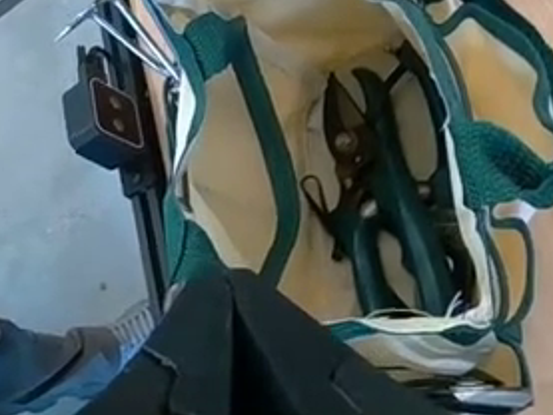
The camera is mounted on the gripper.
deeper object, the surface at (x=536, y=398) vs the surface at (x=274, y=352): surface at (x=536, y=398)
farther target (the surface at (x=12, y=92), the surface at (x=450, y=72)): surface at (x=12, y=92)
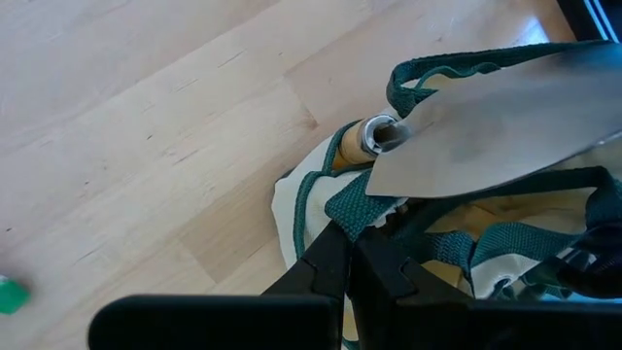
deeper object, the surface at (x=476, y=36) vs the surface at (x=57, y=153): surface at (x=476, y=36)
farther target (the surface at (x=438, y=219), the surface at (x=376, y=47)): surface at (x=376, y=47)
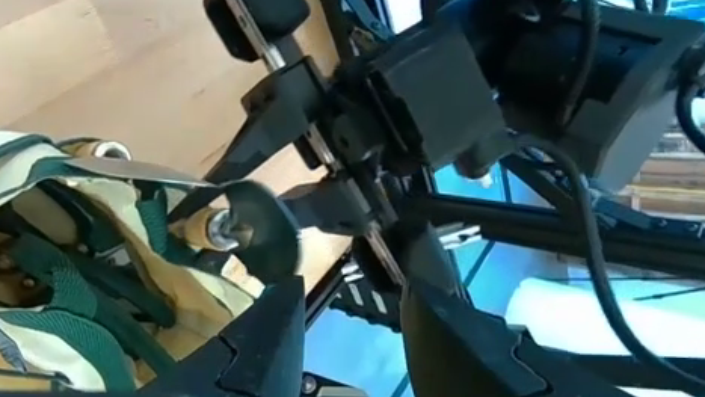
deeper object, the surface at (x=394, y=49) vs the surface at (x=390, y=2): surface at (x=390, y=2)
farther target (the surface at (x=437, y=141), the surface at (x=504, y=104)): surface at (x=504, y=104)
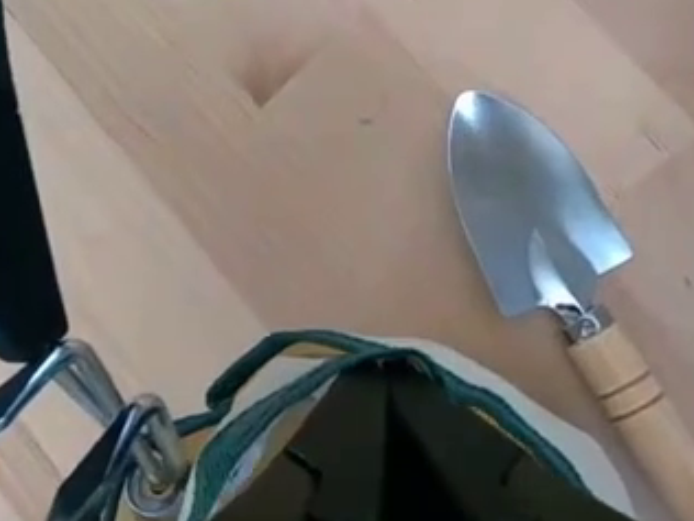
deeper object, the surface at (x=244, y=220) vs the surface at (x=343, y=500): surface at (x=244, y=220)
